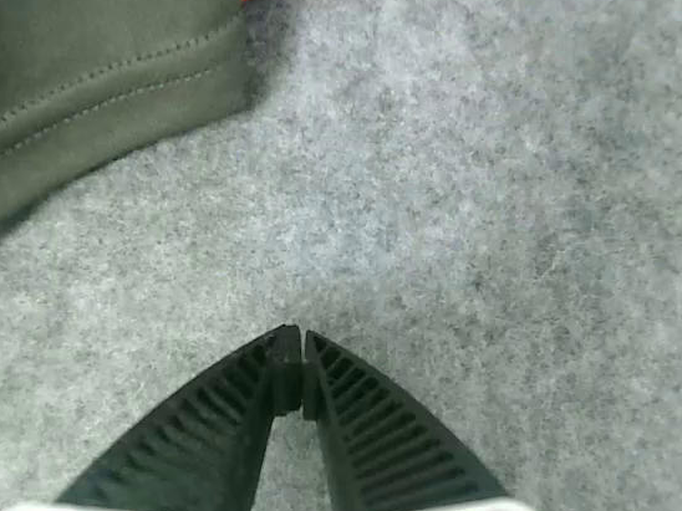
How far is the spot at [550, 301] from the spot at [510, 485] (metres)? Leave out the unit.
0.044
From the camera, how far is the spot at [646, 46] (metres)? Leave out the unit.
0.144
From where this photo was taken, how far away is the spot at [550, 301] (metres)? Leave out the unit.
0.138
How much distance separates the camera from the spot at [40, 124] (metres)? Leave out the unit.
0.120
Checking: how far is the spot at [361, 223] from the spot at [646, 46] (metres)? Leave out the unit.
0.086
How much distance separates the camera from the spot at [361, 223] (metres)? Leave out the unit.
0.137
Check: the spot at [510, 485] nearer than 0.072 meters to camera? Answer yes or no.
No.
